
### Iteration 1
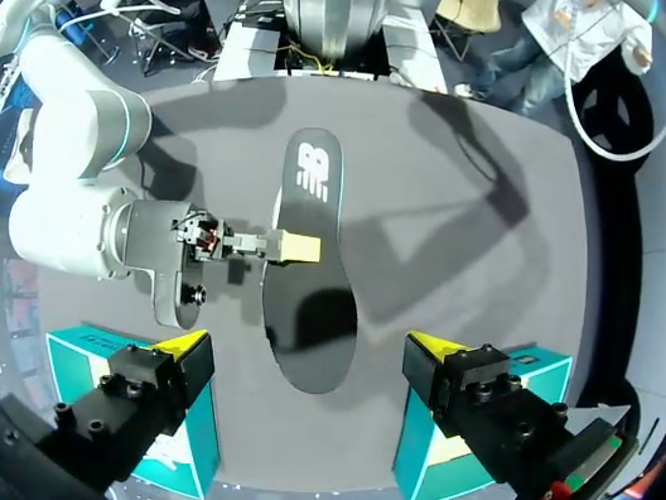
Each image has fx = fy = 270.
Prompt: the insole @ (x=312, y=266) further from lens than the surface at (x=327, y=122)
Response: No


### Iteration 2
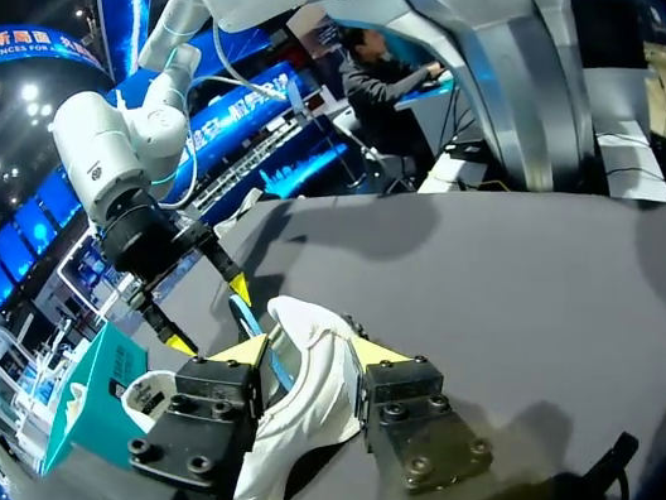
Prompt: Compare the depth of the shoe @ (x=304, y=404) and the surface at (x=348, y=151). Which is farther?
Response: surface at (x=348, y=151)

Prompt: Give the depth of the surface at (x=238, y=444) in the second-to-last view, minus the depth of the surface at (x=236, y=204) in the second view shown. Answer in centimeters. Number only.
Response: -184.0

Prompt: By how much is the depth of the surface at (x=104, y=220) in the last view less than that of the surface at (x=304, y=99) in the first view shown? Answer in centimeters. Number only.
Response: 29.0


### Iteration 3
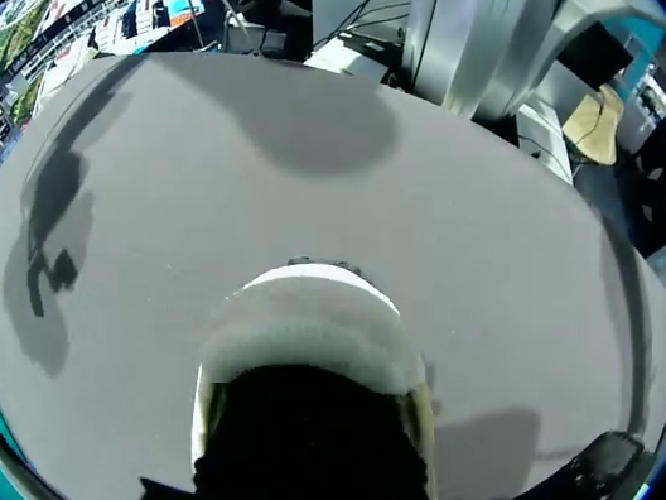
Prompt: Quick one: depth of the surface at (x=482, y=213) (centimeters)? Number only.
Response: 18.9

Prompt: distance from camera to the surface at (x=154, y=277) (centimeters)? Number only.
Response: 16.0


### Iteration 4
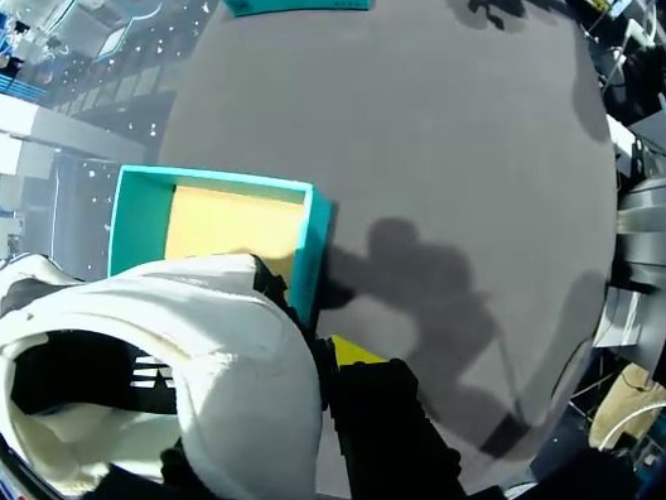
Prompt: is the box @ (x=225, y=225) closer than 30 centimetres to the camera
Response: No


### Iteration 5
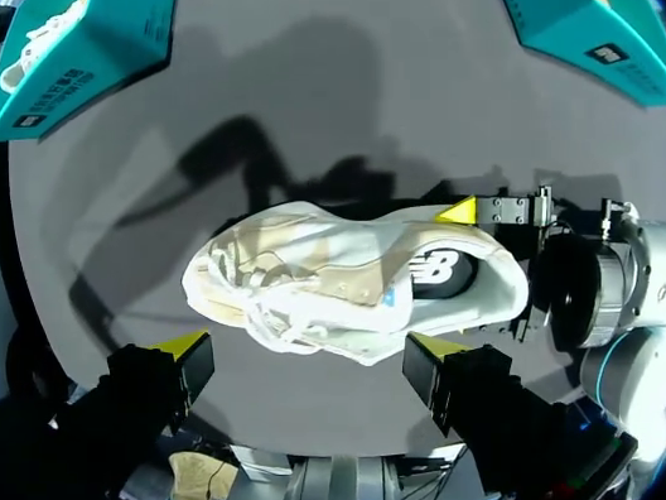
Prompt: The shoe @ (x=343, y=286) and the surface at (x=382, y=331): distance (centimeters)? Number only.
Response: 4.2

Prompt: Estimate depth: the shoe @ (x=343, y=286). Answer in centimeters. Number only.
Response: 16.4

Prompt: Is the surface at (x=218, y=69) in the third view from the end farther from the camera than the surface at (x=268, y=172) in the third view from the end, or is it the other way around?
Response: surface at (x=218, y=69) in the third view from the end

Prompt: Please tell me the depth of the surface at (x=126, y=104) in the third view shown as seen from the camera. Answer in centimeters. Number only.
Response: 23.2

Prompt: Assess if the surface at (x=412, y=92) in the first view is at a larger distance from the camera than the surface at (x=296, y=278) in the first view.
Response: Yes

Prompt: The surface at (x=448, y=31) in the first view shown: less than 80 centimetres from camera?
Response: No

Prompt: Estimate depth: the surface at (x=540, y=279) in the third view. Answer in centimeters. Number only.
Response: 17.2

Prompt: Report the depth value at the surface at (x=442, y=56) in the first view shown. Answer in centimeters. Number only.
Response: 142.3

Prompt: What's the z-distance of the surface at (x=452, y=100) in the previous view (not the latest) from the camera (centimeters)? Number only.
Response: 36.1

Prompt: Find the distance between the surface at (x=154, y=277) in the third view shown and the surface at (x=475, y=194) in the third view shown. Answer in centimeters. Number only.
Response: 25.8

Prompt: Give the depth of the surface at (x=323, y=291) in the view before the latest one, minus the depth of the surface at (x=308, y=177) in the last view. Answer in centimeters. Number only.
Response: 16.2

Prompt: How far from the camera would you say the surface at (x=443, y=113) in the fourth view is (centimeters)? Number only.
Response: 36.4

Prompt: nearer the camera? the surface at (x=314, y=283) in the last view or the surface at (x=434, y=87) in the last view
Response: surface at (x=314, y=283) in the last view

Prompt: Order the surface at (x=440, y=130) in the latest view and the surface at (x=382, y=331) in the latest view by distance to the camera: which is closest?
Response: surface at (x=382, y=331) in the latest view

